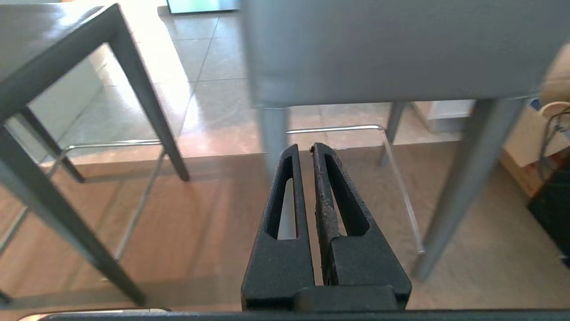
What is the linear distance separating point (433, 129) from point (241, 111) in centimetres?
80.7

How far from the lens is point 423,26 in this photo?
1.002ft

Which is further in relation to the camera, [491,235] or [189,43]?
[189,43]

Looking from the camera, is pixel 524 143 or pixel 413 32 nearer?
pixel 413 32

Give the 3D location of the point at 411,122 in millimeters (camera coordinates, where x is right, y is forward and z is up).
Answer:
(513, 1183, 167)

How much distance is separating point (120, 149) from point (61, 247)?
42.2 centimetres

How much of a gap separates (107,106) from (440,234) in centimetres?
145.5

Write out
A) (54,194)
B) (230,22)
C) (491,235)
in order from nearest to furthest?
(54,194) < (491,235) < (230,22)

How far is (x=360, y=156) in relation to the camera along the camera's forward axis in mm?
1053

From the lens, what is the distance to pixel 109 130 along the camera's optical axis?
3.997 feet

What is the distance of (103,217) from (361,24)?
94.1cm

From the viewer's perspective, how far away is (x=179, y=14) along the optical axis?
90.22 inches

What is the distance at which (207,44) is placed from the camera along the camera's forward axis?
1.844m

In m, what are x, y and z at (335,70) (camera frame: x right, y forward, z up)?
(0.057, 0.339, 0.109)

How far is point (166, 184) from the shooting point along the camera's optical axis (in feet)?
3.260

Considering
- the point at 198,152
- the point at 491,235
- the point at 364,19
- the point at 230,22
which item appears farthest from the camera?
the point at 230,22

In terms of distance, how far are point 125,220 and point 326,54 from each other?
843mm

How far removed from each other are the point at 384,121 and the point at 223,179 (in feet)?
2.300

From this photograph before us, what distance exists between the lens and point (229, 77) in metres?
1.521

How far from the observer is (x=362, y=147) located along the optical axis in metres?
1.085

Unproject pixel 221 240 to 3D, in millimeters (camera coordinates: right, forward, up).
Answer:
(-190, 831, -226)

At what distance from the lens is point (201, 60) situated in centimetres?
167.2

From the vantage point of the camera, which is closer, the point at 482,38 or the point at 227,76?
the point at 482,38
